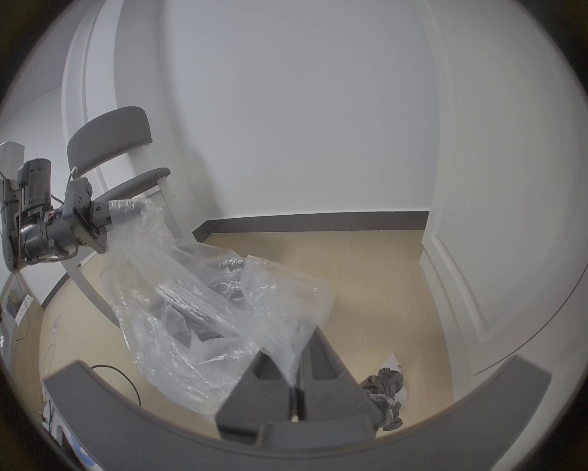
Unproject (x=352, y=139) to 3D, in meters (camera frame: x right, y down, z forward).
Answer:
(0.208, -0.346, 0.492)

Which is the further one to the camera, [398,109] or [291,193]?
[291,193]

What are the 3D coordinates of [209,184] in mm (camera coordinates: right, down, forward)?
(-449, -276, 755)

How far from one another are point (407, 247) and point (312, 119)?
23.44 inches

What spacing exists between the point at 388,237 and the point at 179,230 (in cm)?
75.2

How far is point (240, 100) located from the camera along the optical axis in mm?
490

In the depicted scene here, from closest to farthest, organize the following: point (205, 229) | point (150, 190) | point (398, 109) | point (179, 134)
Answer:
point (150, 190), point (398, 109), point (179, 134), point (205, 229)

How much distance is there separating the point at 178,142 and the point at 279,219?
69.4 cm

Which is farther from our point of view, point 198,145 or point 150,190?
point 198,145

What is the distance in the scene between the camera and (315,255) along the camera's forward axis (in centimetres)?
61.1

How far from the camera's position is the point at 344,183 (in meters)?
0.596

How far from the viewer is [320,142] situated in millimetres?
527

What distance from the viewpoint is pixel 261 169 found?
0.647 m

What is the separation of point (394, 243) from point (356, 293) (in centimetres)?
29.2

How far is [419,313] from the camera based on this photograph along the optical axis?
32.7 cm

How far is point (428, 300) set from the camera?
0.347m

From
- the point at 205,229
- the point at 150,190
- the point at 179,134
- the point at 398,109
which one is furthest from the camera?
the point at 205,229

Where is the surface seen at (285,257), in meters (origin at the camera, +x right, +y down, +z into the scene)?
(-0.033, 0.085, 0.634)

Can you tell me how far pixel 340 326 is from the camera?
1.182ft

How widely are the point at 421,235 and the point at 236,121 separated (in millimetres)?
915

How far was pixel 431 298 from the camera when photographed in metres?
0.346

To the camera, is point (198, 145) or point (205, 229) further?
point (205, 229)

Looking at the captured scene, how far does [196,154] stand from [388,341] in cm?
104.5
